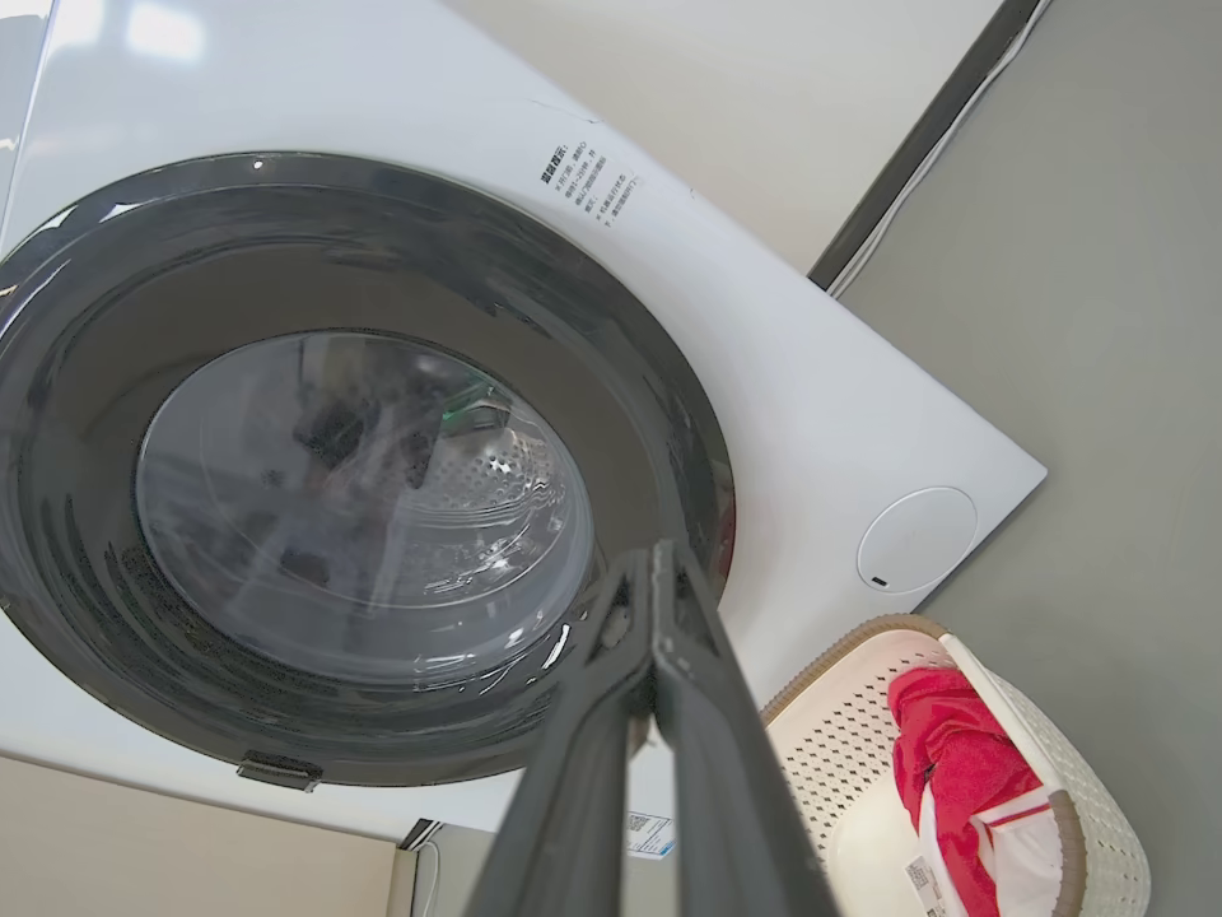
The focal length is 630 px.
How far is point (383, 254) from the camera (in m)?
0.348
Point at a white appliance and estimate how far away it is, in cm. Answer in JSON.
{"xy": [101, 91], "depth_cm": 32.2}
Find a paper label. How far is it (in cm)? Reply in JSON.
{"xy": [587, 176], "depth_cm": 37.7}
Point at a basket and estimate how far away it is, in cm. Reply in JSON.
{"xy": [830, 724], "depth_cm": 55.0}
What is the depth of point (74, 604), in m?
0.417
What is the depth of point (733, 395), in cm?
48.5
